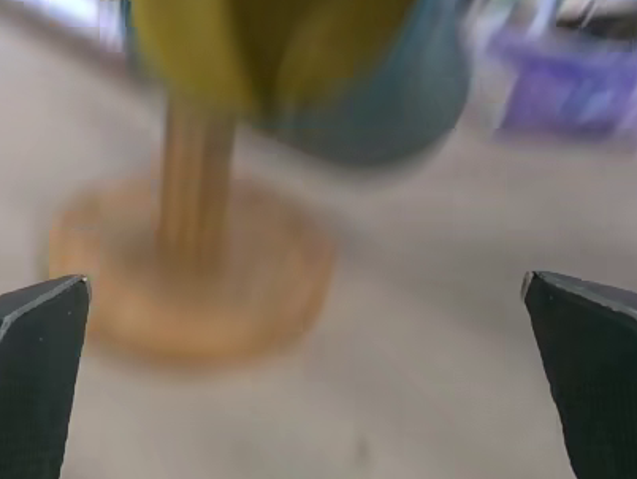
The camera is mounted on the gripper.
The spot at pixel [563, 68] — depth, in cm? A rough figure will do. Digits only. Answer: 43
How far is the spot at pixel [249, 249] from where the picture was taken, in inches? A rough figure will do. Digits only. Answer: 11
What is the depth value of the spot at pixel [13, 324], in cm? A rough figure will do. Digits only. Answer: 7
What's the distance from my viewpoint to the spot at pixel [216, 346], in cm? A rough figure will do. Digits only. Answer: 23
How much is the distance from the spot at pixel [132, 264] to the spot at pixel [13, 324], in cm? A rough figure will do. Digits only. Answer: 18
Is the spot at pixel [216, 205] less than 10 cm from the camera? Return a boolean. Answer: false
